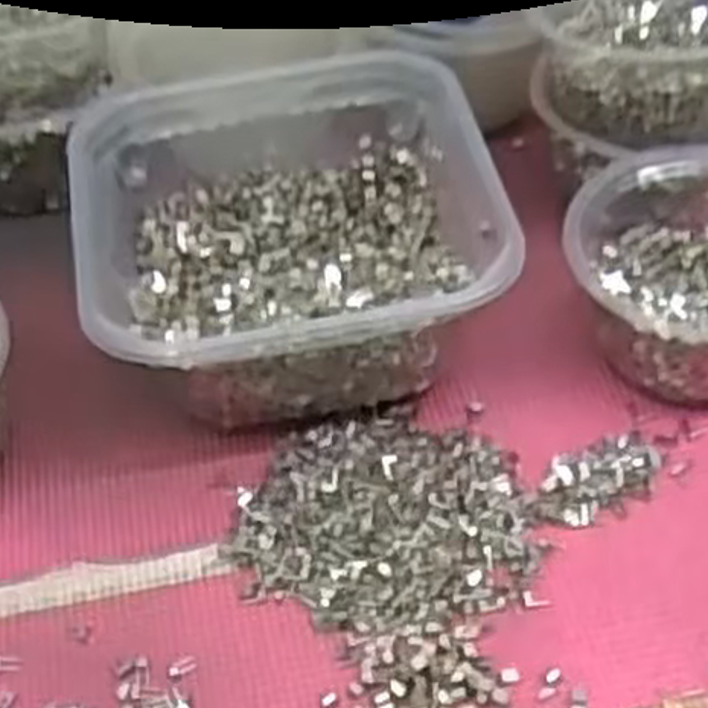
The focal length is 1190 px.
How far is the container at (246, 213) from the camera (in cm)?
52.1
